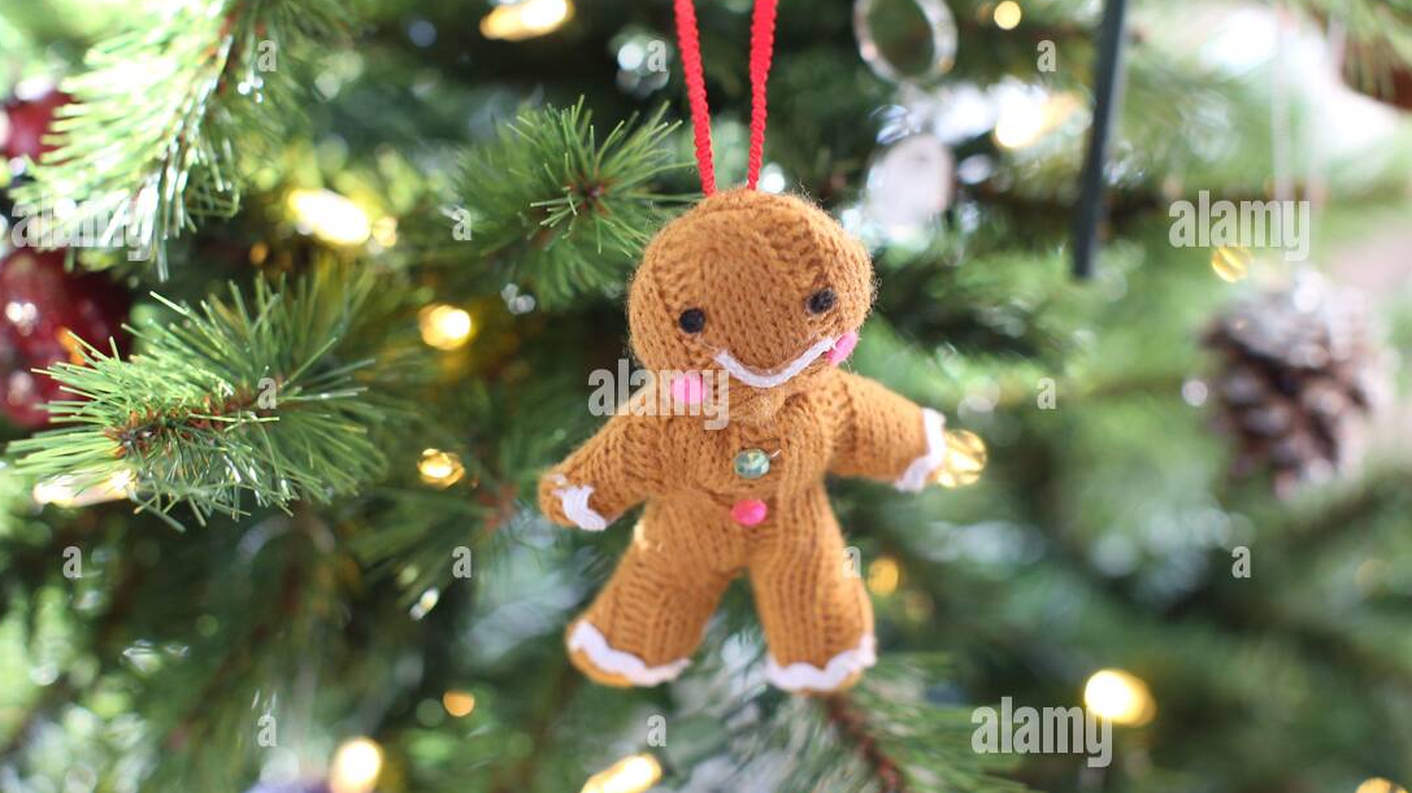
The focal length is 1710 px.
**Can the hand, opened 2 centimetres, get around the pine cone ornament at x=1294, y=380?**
no

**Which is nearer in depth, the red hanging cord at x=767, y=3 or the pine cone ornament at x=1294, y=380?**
The red hanging cord is nearer the lens.

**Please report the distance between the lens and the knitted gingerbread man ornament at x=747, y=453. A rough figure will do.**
Maybe 35 centimetres.

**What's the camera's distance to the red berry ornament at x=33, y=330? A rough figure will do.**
I'd say 38 centimetres.

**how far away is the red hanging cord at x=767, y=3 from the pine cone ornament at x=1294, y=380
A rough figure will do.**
25 centimetres or so.

